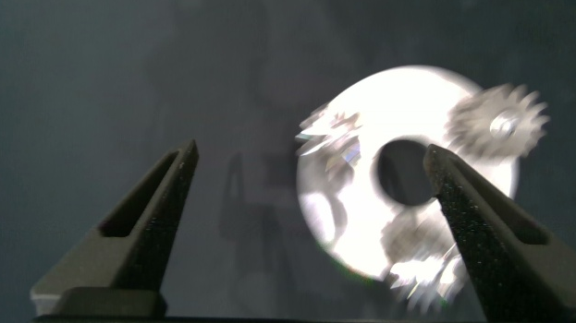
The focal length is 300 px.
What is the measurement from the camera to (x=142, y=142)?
0.678ft

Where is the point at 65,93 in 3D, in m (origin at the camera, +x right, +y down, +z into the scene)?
(-0.156, -0.048, 0.207)

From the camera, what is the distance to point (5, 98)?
20.9cm

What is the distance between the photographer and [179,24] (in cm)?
20.3

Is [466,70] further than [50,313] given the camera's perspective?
Yes

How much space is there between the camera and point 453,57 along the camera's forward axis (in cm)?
20.0

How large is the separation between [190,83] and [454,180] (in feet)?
0.561

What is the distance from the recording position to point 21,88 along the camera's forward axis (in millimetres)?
208

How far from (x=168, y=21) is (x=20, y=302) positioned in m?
0.227

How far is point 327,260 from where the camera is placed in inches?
8.15

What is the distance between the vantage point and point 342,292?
20.8 cm

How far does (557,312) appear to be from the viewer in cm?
6.3

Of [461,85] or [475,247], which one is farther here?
[461,85]

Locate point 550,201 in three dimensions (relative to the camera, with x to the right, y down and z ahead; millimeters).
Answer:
(178, 27, 202)

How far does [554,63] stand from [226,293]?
0.891ft

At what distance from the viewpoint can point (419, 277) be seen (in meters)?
0.200

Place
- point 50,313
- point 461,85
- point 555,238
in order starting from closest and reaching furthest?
point 50,313, point 555,238, point 461,85

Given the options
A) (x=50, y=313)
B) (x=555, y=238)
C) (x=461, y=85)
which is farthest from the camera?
(x=461, y=85)

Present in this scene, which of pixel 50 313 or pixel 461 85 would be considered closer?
pixel 50 313

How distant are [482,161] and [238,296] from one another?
0.186 meters

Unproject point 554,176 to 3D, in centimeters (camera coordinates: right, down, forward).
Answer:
(18.0, 1.0, 20.1)

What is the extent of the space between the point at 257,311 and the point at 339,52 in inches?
7.41

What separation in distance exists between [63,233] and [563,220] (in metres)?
0.347
